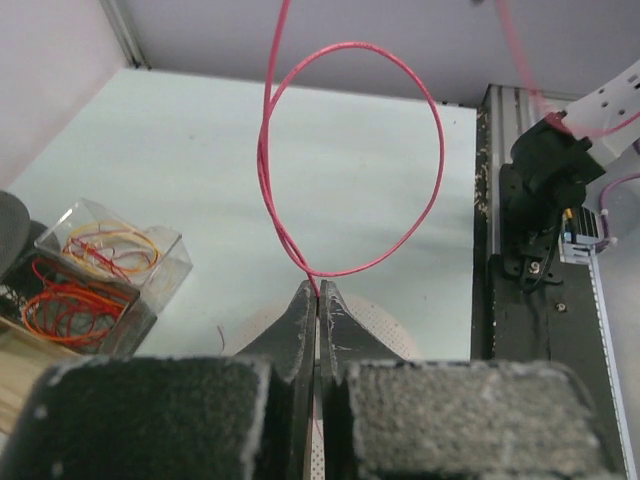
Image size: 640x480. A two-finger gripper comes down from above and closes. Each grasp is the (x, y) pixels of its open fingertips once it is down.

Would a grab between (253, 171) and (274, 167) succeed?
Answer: Yes

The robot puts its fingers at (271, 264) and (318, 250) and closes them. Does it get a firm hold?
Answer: No

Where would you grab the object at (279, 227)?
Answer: [[251, 180], [277, 176]]

